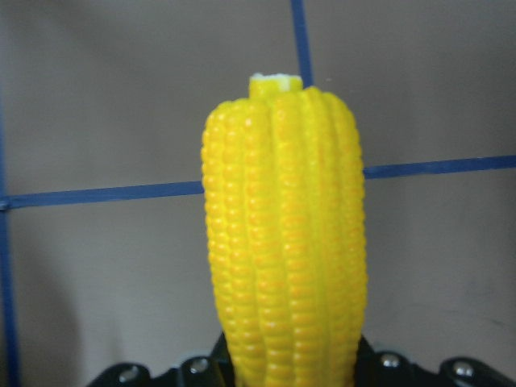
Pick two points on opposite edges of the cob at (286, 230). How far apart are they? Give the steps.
Real size ≈ 4.8 cm
Endpoints: (207, 233), (363, 228)
Size in the image = √((363 - 207)² + (233 - 228)²) = 156 px
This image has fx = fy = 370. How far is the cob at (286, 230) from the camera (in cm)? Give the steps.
Distance = focal length · real size / size in the image = 370 · 4.8 / 156 = 11.4 cm
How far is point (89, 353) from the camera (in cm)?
28.0
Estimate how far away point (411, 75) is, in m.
0.292
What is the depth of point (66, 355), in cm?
27.9
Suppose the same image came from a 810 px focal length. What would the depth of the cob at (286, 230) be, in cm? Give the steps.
Distance = focal length · real size / size in the image = 810 · 4.8 / 156 = 24.9 cm
